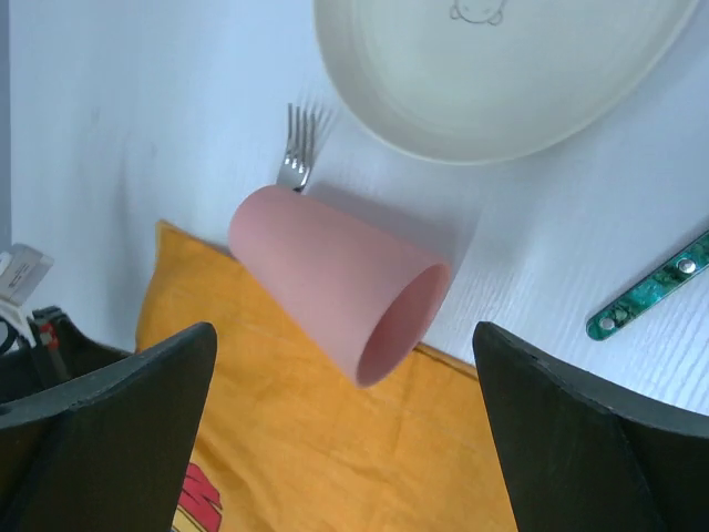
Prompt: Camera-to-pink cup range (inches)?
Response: Approx. 8.4 inches

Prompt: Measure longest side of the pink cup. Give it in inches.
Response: Approx. 5.5 inches

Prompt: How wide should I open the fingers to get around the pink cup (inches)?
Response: Approx. 2.7 inches

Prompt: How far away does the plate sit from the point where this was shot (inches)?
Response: Approx. 9.7 inches

